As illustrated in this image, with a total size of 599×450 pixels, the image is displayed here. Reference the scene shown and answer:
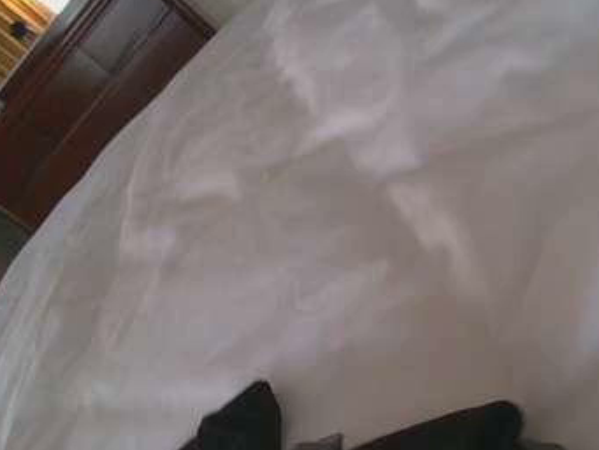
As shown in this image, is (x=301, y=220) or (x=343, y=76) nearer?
(x=301, y=220)

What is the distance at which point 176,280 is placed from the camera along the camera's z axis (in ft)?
1.725

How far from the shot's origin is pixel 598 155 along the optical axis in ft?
0.821

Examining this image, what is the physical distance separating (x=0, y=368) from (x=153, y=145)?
0.347 metres

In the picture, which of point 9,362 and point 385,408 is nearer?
point 385,408

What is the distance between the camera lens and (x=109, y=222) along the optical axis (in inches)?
34.99

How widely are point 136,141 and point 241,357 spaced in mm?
851

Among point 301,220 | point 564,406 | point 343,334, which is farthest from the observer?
point 301,220

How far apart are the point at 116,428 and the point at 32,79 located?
8.380ft

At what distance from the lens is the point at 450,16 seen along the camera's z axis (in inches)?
16.58

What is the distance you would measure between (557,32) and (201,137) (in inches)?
19.76

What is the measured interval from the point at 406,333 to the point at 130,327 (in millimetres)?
309

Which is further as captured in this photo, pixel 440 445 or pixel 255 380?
pixel 255 380

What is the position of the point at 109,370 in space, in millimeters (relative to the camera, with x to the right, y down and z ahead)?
(-136, 106, 512)

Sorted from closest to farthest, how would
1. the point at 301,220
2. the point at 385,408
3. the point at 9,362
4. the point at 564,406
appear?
the point at 564,406 < the point at 385,408 < the point at 301,220 < the point at 9,362

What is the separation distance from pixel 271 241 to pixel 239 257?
3.3cm

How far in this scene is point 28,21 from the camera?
120.23 inches

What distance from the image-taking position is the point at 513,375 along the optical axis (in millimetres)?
219

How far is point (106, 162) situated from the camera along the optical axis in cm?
127.0

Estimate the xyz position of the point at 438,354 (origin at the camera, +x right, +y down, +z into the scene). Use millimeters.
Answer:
(53, 49, 254)

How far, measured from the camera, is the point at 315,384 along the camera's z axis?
30.1 centimetres

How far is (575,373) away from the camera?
0.651 ft

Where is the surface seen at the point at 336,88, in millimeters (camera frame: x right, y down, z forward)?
(28, -98, 512)
